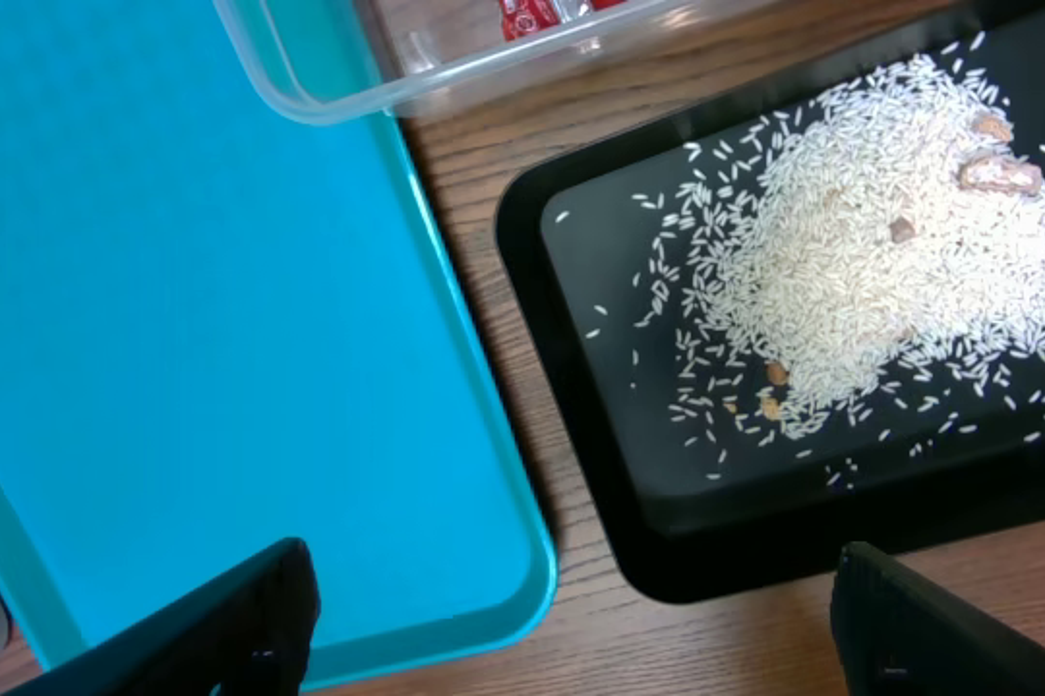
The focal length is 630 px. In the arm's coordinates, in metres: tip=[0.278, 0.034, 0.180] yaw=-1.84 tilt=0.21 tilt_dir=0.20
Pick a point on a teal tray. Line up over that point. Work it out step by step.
Teal tray: at (225, 387)
Going straight down, the gripper lands at: (615, 325)
Offset right in the image ≈ -0.190 m
Offset up in the image ≈ -0.037 m
Image right, in the arm's axes = (cos(yaw), sin(yaw)) = (cos(-1.84), sin(-1.84)) = (-0.266, -0.964)
Image up, in the arm's axes = (-sin(yaw), cos(yaw)) = (0.964, -0.266)
Move = offset right × image right + offset up × image up = -0.190 × (-0.266, -0.964) + (-0.037) × (0.964, -0.266) = (0.015, 0.193) m
Goal = tip + move = (0.278, 0.034) + (0.015, 0.193) = (0.293, 0.227) m
Length of the move = √(0.015² + 0.193²) = 0.194 m
Already lined up (within 0.02 m)? 0.194 ≥ 0.02, so no
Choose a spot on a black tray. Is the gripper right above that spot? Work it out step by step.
Black tray: at (746, 530)
Going straight down, the gripper lands at: (615, 325)
Offset right in the image ≈ 0.061 m
Offset up in the image ≈ -0.093 m
Image right, in the arm's axes = (cos(yaw), sin(yaw)) = (cos(-1.84), sin(-1.84)) = (-0.266, -0.964)
Image up, in the arm's axes = (-sin(yaw), cos(yaw)) = (0.964, -0.266)
Move = offset right × image right + offset up × image up = 0.061 × (-0.266, -0.964) + (-0.093) × (0.964, -0.266) = (-0.106, -0.034) m
Goal = tip + move = (0.278, 0.034) + (-0.106, -0.034) = (0.172, 0.000) m
Length of the move = √((-0.106)² + (-0.034)²) = 0.111 m
Lined up (within 0.02 m)? 0.111 ≥ 0.02, so no
